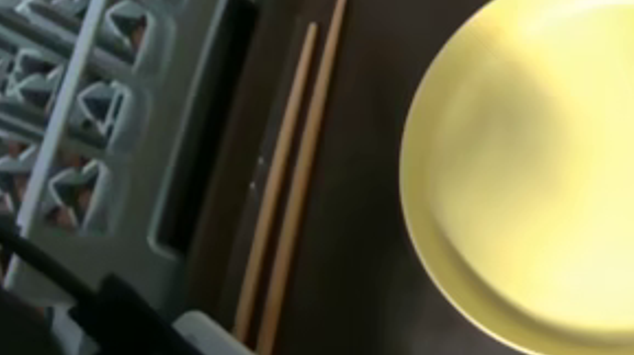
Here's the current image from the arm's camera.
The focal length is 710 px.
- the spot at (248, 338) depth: 37.3 cm
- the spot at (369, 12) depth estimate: 39.3 cm
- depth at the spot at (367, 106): 37.8 cm
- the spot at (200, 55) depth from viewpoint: 39.7 cm
